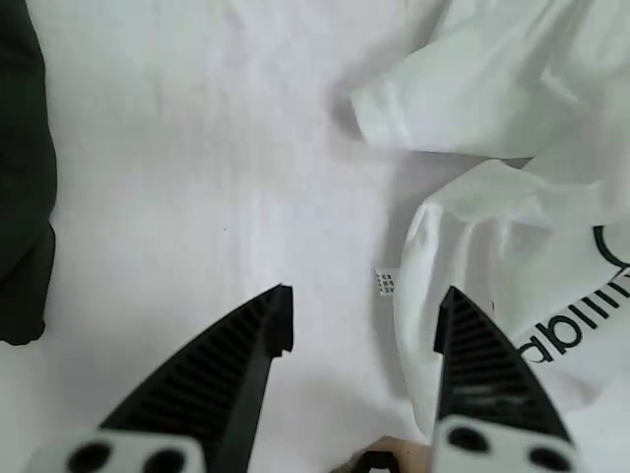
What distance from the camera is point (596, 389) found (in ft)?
0.715

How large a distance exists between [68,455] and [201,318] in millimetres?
153

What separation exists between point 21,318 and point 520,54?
25.7cm

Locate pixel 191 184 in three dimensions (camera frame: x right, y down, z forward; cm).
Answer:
(-5.7, -2.4, 20.6)

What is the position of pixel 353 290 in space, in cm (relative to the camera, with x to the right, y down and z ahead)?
(1.9, 2.6, 21.4)

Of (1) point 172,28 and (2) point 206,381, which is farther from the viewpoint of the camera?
(1) point 172,28

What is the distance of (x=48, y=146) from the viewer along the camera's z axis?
0.201 metres

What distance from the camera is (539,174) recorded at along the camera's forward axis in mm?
191

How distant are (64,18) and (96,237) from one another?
9.8cm

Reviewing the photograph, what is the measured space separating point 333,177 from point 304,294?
2.27 inches

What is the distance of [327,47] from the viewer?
18.9cm

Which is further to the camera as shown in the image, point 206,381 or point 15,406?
point 15,406

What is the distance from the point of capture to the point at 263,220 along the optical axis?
208 mm

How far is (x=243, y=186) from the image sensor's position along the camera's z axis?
0.205 metres

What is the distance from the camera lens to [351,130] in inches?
7.75

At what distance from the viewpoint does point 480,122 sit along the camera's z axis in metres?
0.194

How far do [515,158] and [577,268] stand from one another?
0.182 ft

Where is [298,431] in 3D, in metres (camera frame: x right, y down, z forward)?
(-0.008, 0.102, 0.234)

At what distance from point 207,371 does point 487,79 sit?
0.541ft

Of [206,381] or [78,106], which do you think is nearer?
[206,381]

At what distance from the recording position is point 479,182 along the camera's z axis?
0.199 m
